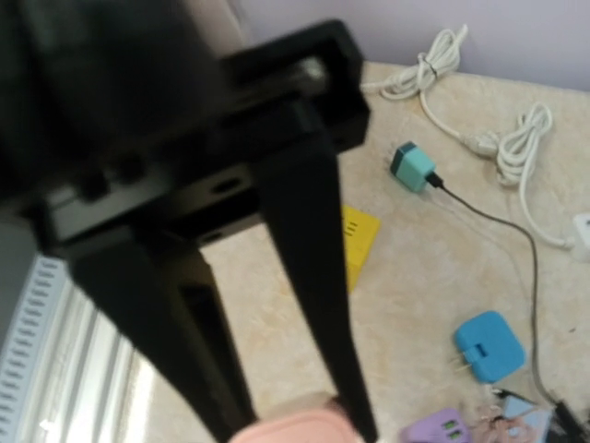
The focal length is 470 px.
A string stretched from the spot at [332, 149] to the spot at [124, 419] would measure three hundred seventy-six millimetres.
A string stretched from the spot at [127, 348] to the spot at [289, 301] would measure one hundred sixty-three millimetres.
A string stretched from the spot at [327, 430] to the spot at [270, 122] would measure sixty-six millimetres.
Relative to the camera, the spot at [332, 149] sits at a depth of one hundred four millimetres.
